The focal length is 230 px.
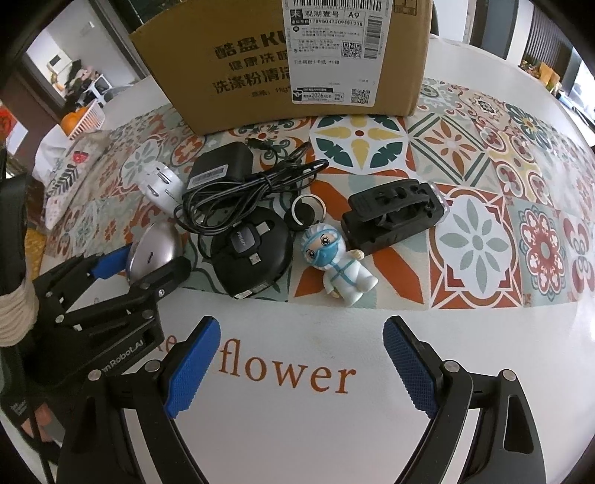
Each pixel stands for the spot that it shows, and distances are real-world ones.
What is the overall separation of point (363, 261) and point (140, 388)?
14.0 cm

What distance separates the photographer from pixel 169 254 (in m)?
0.147

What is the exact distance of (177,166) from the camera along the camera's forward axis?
0.210 meters

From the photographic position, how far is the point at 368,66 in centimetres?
12.8

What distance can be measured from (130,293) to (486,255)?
0.787ft

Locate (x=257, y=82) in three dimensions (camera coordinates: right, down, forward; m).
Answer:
(-0.036, -0.144, 0.148)

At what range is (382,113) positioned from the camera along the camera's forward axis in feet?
0.582

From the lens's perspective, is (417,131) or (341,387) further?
(417,131)

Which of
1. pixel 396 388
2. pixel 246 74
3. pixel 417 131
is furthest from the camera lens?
pixel 417 131

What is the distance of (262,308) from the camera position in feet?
0.485

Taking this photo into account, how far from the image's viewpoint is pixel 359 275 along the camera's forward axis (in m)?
0.126

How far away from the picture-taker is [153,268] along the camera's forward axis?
0.141 meters

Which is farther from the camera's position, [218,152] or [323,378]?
[218,152]

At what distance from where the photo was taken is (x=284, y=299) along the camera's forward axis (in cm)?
14.7

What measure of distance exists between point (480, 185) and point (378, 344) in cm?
16.0

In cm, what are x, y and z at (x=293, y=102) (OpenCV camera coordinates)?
(-0.6, -13.7, 17.1)

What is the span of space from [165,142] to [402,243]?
0.296m

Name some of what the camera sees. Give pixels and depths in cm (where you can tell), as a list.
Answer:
- black clip [394, 212]
- plastic figurine [336, 260]: 12.6 cm
- round black reel [251, 256]: 13.2 cm
